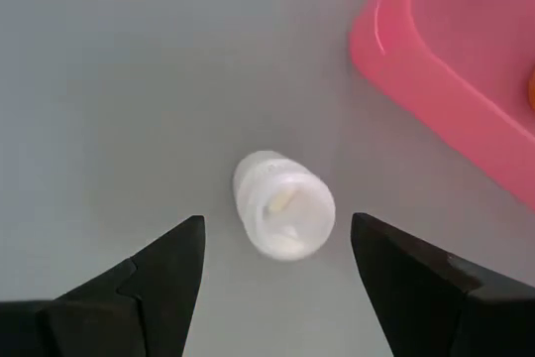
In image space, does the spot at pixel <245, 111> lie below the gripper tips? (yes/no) no
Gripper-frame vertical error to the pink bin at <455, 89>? 4.2 cm up
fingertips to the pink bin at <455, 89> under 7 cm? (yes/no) no
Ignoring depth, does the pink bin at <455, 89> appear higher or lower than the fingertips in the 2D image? higher
